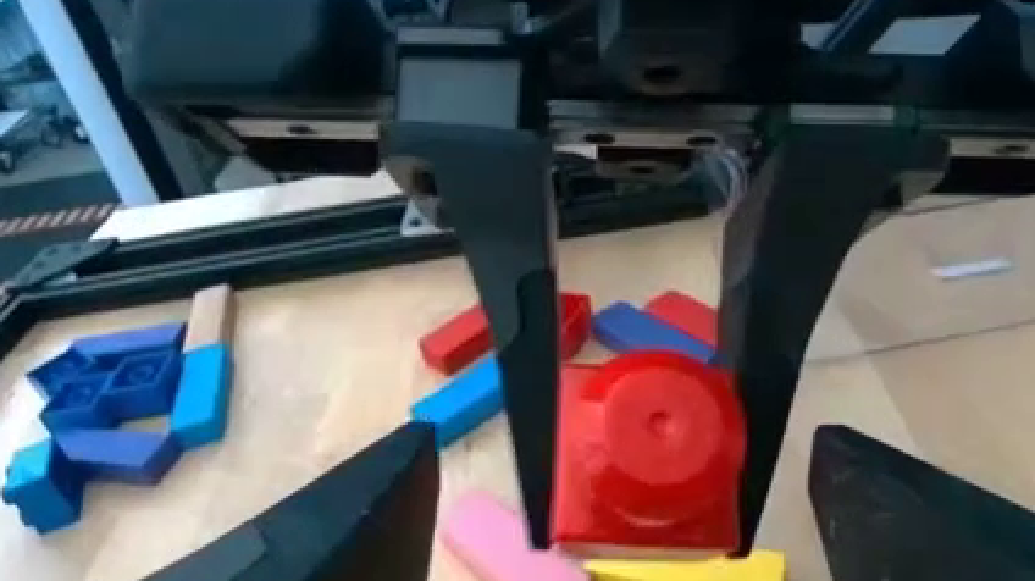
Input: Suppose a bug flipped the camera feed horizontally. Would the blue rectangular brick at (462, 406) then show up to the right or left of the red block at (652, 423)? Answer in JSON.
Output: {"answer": "right"}
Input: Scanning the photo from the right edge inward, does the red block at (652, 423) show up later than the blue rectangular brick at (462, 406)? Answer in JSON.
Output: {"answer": "no"}
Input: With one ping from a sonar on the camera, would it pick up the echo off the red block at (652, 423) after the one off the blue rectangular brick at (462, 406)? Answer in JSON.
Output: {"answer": "no"}
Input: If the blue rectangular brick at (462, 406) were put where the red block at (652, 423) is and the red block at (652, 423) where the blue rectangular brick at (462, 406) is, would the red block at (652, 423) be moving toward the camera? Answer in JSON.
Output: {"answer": "no"}
